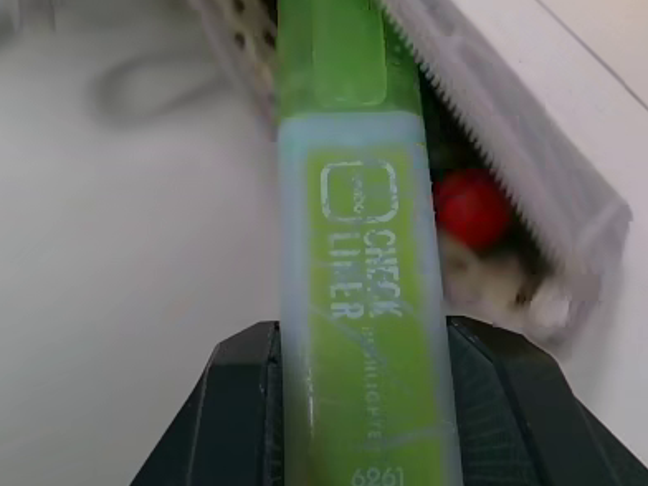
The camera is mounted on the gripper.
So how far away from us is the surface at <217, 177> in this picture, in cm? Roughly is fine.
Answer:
The camera is 20cm from the surface at <217, 177>.
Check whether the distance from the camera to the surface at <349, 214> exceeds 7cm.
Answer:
Yes
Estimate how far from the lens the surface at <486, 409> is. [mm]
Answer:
That's 75mm.
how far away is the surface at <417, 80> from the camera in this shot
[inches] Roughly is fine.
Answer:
Roughly 4in from the viewpoint.
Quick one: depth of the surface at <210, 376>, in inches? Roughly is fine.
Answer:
It's 3in away.
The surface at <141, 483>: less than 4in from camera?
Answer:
Yes
